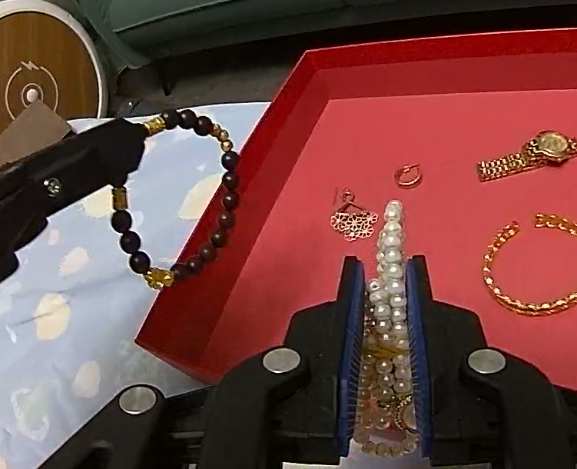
Question: Determine whether the surface at <552, 283> is located at a distance greater than 30 cm from the camera. Answer yes or no.
Answer: no

Question: Which is at a greater distance from the camera, the surface at <153, 241> or the surface at <253, 347>?
Answer: the surface at <153, 241>

Question: Out of the surface at <341, 98> and the surface at <409, 200>, which is closer in?
Answer: the surface at <409, 200>

Question: What's the camera depth reading for the surface at <180, 201>?
Answer: about 37.9 cm

Question: Need depth of the surface at <419, 227> from the camera.
Answer: about 26.2 cm

Question: how far between the surface at <341, 98> and the surface at <180, 201>
Answer: about 15.5 cm

